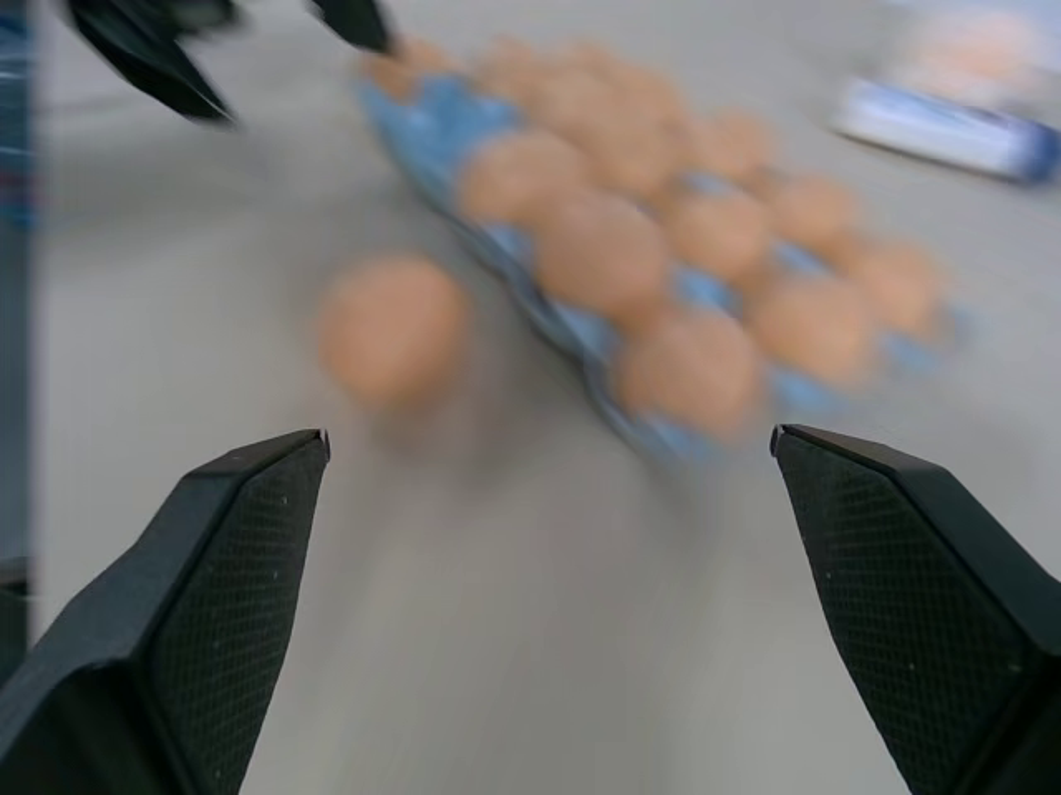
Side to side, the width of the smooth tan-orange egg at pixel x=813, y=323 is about 4.1 centimeters.
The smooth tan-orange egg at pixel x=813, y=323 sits 21.1 centimeters from the camera.
